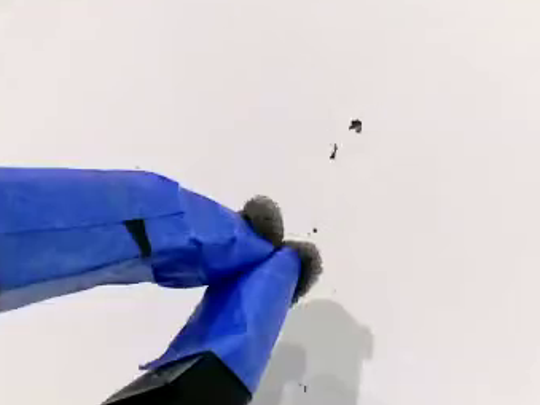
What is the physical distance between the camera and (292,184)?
17.6cm

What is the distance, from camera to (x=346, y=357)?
0.507 feet

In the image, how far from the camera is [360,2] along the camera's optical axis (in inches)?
7.24

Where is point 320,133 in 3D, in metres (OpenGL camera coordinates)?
(0.013, 0.017, -0.177)

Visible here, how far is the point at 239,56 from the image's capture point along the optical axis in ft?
0.647

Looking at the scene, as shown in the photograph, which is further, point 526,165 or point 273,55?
point 273,55

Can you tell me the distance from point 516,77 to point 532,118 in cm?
1.1

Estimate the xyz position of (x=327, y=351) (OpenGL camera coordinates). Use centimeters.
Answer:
(1.3, -3.2, -15.7)

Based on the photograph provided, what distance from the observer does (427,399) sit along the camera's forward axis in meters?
0.143

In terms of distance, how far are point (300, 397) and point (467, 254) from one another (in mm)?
47

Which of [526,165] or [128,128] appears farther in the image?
[128,128]

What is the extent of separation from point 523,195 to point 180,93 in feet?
0.328

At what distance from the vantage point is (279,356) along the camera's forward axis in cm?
16.2

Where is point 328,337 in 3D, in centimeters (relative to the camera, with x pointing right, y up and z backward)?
(1.3, -2.9, -15.8)

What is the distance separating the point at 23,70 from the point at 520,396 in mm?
178

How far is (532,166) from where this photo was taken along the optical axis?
148 mm

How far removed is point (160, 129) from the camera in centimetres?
20.2

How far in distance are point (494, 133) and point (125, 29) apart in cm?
12.0

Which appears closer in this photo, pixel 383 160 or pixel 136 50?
pixel 383 160

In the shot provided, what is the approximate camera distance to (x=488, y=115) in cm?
15.7
